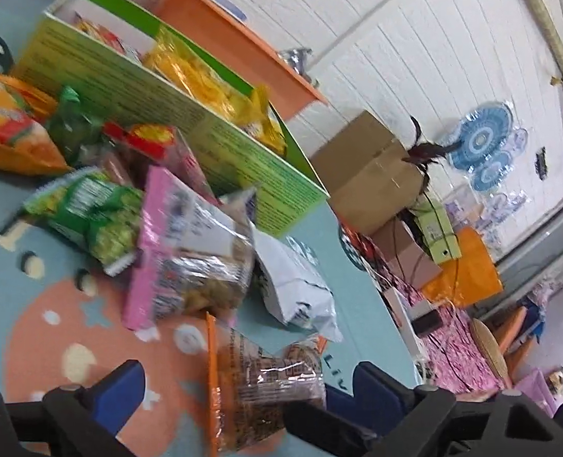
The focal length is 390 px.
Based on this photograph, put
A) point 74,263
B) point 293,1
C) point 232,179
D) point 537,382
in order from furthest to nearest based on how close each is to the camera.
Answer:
1. point 537,382
2. point 293,1
3. point 232,179
4. point 74,263

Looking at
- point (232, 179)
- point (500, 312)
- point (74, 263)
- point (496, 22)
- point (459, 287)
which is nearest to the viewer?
point (74, 263)

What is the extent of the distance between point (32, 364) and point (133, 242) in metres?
0.071

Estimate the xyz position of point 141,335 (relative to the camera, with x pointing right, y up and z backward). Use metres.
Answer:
(-0.065, -0.049, -0.165)

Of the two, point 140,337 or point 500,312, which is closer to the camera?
point 140,337

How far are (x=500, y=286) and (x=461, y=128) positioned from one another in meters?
0.586

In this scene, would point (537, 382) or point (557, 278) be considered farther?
point (557, 278)

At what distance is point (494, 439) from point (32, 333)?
154 mm

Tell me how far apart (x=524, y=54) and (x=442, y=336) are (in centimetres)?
93.3

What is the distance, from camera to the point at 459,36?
83.0 centimetres

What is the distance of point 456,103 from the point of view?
1001 mm

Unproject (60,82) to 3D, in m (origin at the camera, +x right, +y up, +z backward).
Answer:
(-0.130, 0.093, -0.192)

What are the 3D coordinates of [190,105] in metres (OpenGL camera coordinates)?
(-0.057, 0.081, -0.234)

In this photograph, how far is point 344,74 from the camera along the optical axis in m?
0.834

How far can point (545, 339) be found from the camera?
2739 millimetres

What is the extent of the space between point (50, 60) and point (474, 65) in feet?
3.484

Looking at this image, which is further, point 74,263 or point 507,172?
point 507,172

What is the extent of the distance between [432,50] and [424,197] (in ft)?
1.366

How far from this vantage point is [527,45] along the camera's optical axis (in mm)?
898

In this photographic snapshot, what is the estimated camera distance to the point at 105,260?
0.153 metres

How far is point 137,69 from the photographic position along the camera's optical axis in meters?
0.205

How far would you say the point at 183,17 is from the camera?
42.9 cm

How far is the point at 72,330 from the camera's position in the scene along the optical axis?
0.137 metres
